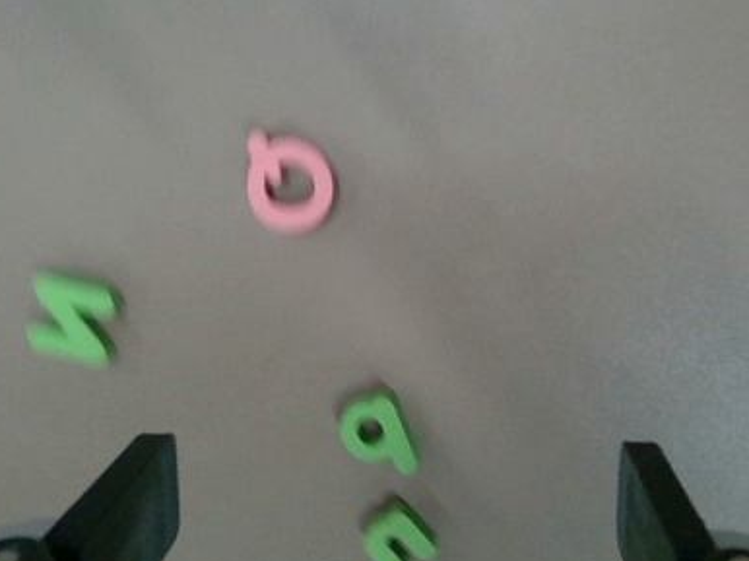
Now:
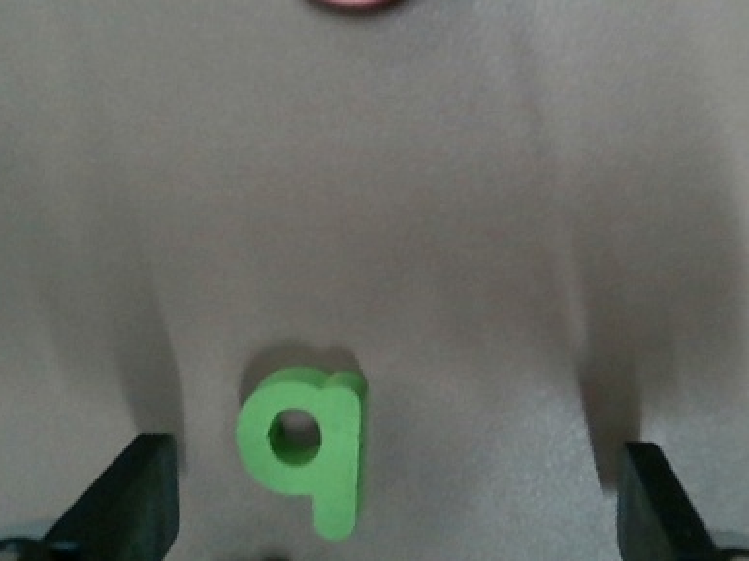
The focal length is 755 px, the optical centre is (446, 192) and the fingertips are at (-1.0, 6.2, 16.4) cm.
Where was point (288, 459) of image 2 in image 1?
[370, 442]
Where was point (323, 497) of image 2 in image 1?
[397, 456]
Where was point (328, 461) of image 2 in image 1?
[391, 438]
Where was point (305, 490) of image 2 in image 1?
[386, 455]
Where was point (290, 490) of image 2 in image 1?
[378, 457]
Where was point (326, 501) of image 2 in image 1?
[400, 458]
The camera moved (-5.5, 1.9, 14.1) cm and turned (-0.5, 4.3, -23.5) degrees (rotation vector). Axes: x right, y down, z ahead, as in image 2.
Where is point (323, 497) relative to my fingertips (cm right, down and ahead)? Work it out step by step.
Match in image 1: (397, 456)
Lens distortion: small
Without the rotation = (397, 456) rotated by (0.5, -4.3, 23.5) degrees = (240, 399)
Disparity in y = 399 - 497 = -98 px
Pixels from centre = 399 - 192 = 207 px
Depth = (focal length * move down - pixels from centre * move ahead) / disparity = (755 * 1.9 - 207 * 14.1) / (-98) = (1434.5 - 2918.7) / (-98) = -1484.2 / (-98) = 15.1 cm
Right of the camera = (x - centre x) * depth / focal length = (323 - 446) * 15.1 / 755 = -2.5 cm
Down from the camera = (y - centre y) * depth / focal length = (497 - 192) * 15.1 / 755 = 6.1 cm
From the fingertips = (right, down, depth) - fingertips = (-2.5, 6.1, 15.1) - (-1.0, 6.2, 16.4) = (-1.5, -0.1, -1.3) cm
Would the fingertips close on that exact spot? yes
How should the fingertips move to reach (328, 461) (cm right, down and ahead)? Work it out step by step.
Match in image 1: (391, 438)
Lens distortion: small
Without the rotation = (391, 438) rotated by (0.5, -4.3, 23.5) degrees = (242, 380)
Disparity in x = 242 - 328 = -86 px
Pixels from centre = 242 - 446 = -204 px
Depth = (focal length * move right - pixels from centre * move ahead) / disparity = (755 * (-5.5) - (-204) * 14.1) / (-86) = (-4152.5 - (-2876.4)) / (-86) = -1276.1 / (-86) = 14.8 cm
Right of the camera = (x - centre x) * depth / focal length = (328 - 446) * 14.8 / 755 = -2.3 cm
Down from the camera = (y - centre y) * depth / focal length = (461 - 192) * 14.8 / 755 = 5.3 cm
From the fingertips = (right, down, depth) - fingertips = (-2.3, 5.3, 14.8) - (-1.0, 6.2, 16.4) = (-1.3, -0.9, -1.6) cm
Would the fingertips close on that exact spot? maybe
